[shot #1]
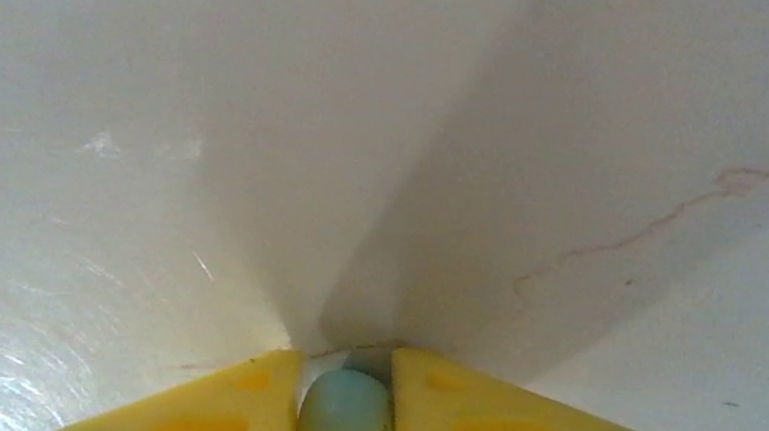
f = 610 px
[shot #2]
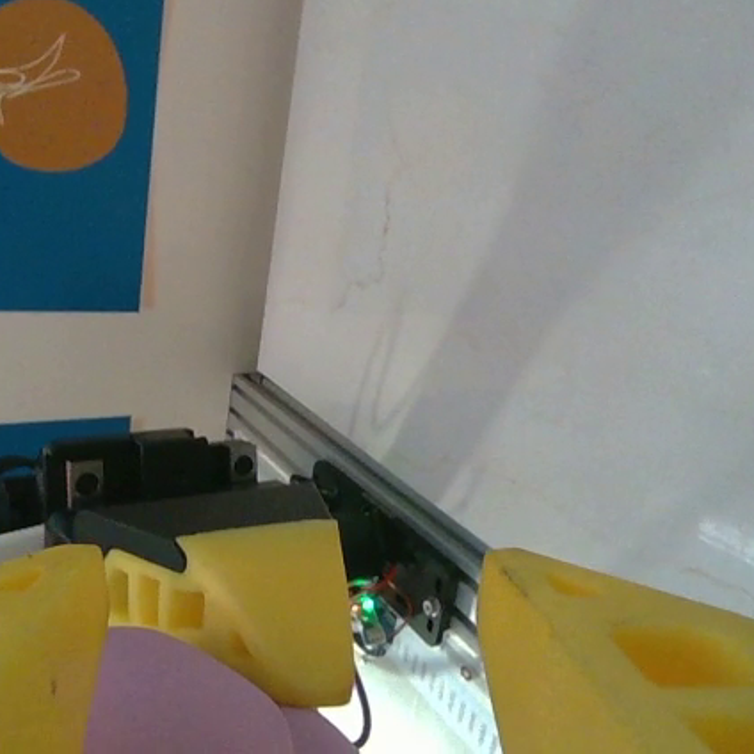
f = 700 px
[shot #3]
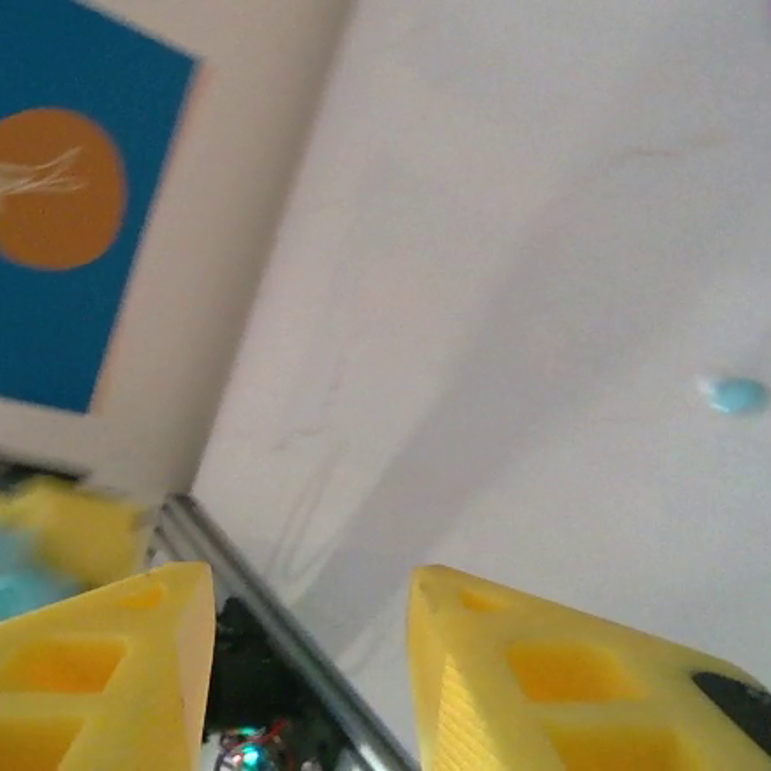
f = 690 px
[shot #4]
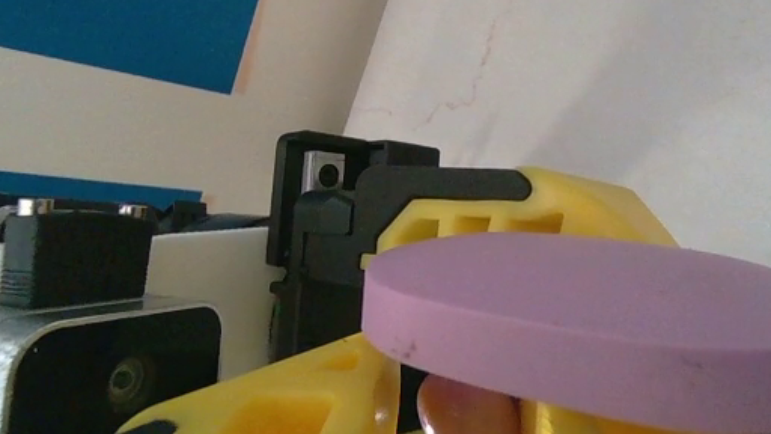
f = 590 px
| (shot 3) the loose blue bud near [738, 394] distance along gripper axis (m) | 0.225 |
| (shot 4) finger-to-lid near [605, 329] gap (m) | 0.044 |
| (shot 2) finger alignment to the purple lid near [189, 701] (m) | left by 0.016 / down by 0.027 |
